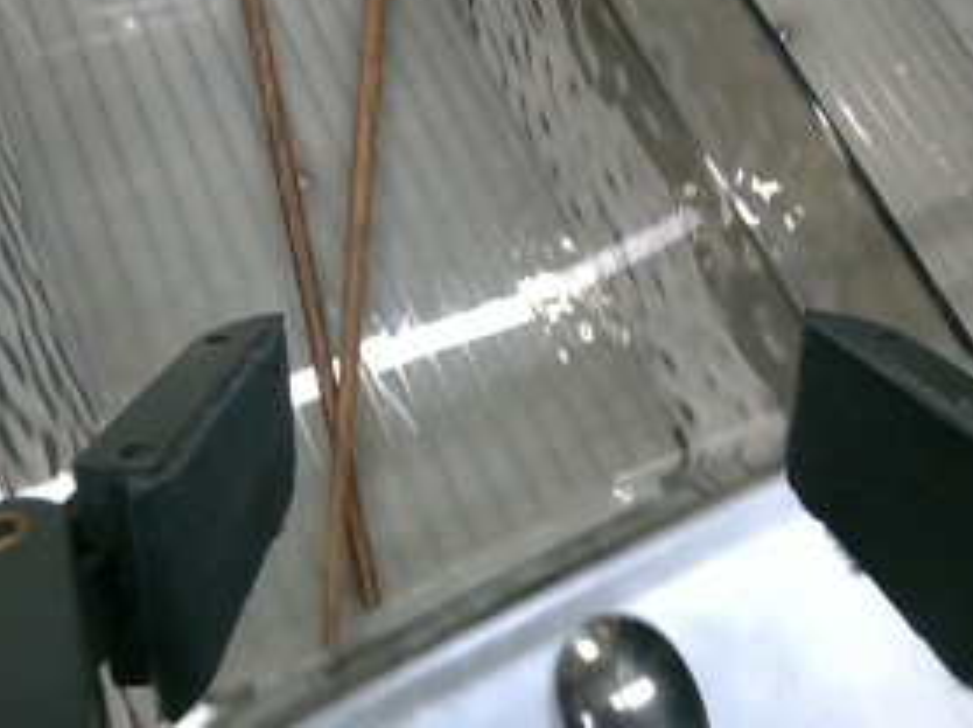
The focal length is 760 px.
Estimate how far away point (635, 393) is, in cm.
22.7
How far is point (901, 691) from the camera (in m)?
0.21
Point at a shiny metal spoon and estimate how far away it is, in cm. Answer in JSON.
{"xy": [624, 684], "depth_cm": 20.0}
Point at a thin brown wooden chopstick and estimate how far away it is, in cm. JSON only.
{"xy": [253, 1], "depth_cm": 24.8}
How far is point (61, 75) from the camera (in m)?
0.23
